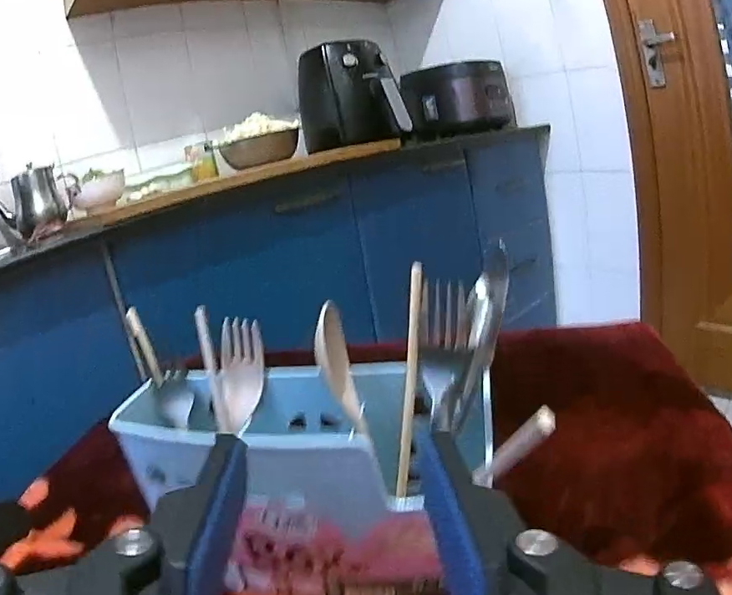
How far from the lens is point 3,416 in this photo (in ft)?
1.878

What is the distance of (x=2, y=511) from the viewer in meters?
0.155

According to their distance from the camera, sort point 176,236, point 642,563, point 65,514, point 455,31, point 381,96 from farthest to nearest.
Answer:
point 455,31
point 381,96
point 176,236
point 65,514
point 642,563

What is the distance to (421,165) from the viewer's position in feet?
3.559

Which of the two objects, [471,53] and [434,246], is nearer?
[434,246]

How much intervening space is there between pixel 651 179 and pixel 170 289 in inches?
47.80

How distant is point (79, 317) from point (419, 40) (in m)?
1.437

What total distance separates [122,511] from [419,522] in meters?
0.262

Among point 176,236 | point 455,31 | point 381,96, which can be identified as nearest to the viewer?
point 176,236

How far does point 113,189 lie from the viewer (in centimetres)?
86.8

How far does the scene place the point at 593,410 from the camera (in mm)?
352

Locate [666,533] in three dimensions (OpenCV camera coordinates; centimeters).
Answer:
(17.7, 13.3, 23.8)

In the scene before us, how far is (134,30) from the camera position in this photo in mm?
1082

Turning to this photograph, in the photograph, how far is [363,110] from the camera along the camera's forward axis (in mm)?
1188

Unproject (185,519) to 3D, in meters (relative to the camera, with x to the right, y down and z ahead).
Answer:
(-0.032, 0.039, 0.081)

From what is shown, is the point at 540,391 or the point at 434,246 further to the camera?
the point at 434,246

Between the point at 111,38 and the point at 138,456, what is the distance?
1.203 m

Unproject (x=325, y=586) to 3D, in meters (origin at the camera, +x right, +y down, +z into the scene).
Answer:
(-0.019, 0.150, 0.237)

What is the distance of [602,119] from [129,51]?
1265mm

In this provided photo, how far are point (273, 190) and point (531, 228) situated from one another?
33.56 inches

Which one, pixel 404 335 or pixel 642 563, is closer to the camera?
pixel 642 563

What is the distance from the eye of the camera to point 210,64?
123.7 centimetres

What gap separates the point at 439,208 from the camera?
3.730 feet
